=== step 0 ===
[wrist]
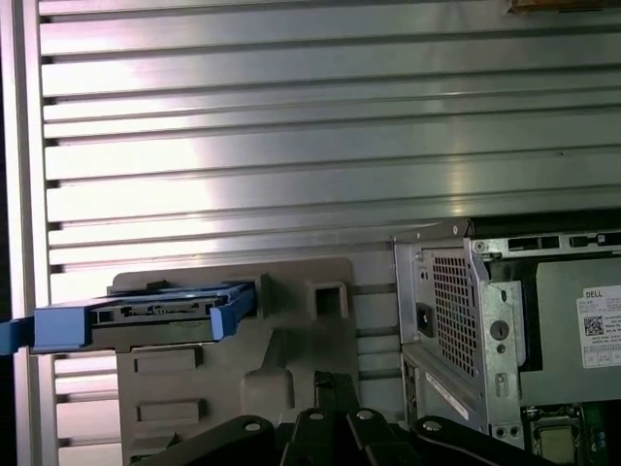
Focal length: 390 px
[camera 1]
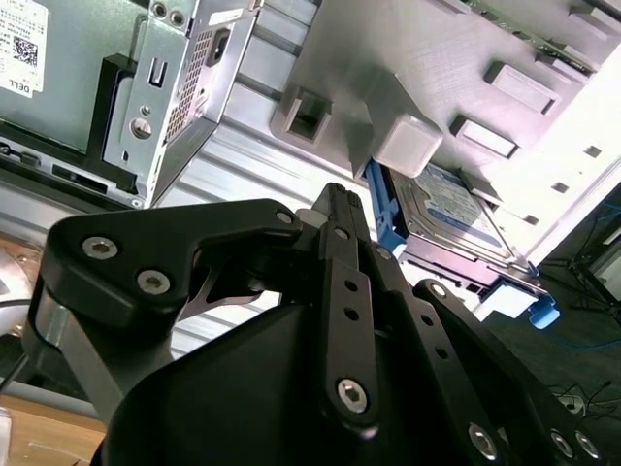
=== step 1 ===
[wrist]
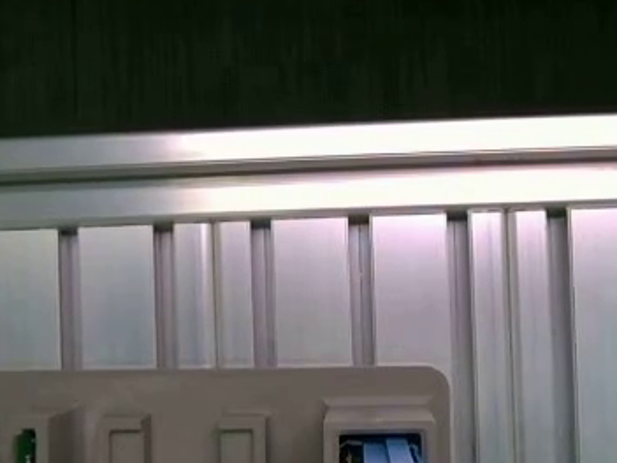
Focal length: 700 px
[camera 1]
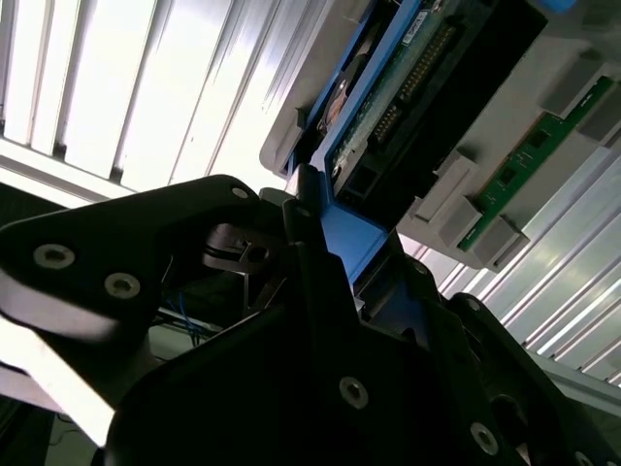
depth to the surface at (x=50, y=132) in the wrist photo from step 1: 1.093m
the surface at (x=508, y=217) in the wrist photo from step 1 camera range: 0.277m
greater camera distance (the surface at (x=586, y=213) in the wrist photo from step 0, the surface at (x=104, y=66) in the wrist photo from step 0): the surface at (x=104, y=66) in the wrist photo from step 0
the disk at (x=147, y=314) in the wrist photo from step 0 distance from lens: 0.202m
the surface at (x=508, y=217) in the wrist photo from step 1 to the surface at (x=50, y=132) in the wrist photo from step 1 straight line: 0.952m
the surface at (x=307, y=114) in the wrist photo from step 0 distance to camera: 0.367m
